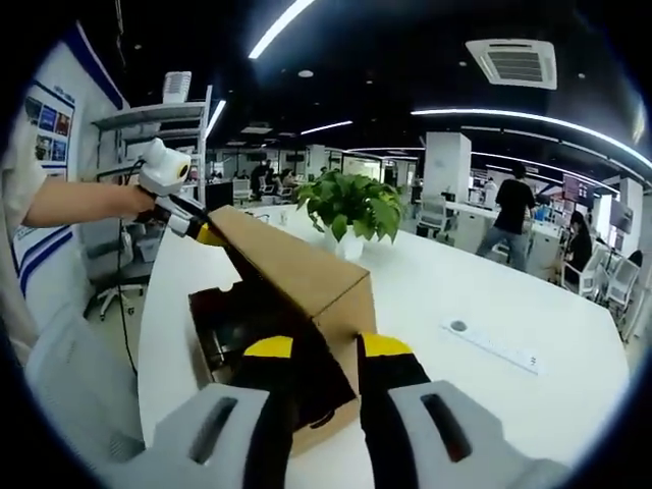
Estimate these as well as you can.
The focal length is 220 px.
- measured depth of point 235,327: 1 foot
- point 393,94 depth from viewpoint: 10 feet
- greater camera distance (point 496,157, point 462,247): point 496,157
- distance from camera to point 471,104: 8 feet
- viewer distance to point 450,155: 15 feet
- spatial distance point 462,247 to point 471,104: 8 feet
